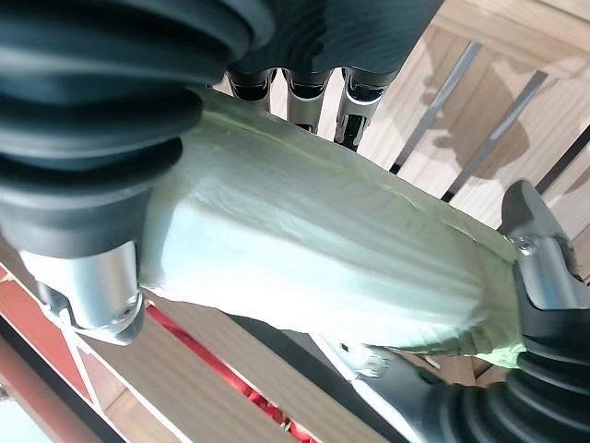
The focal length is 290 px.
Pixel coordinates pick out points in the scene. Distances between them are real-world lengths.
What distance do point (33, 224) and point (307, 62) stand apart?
0.08 m

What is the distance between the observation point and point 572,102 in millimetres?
316

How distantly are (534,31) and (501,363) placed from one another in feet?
0.99

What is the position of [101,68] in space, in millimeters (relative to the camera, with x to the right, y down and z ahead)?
(-27, -26, 45)

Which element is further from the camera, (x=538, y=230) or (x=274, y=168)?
(x=538, y=230)

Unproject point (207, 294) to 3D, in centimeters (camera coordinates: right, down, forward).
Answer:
(-2.3, 1.9, 9.5)

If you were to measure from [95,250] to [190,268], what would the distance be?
3.0 centimetres

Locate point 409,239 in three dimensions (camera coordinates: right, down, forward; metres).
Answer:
(0.051, 0.001, 0.115)

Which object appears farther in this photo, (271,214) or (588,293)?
(588,293)

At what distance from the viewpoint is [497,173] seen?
371 mm

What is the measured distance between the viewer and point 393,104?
395mm

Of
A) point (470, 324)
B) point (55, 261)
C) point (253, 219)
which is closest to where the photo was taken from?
point (55, 261)

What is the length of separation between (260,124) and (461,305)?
0.11 m

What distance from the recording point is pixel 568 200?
1.144 feet

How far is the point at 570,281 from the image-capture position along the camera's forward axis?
12.9cm

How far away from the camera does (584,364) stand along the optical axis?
12.1 centimetres

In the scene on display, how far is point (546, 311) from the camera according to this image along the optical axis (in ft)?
0.43

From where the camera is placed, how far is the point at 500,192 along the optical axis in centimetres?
37.7

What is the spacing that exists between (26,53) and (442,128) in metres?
0.44

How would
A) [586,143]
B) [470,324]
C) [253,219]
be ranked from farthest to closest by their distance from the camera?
[586,143]
[470,324]
[253,219]

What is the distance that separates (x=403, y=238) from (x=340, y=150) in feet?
0.14

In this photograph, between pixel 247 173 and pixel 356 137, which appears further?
pixel 356 137

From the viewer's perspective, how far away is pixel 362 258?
0.10 meters
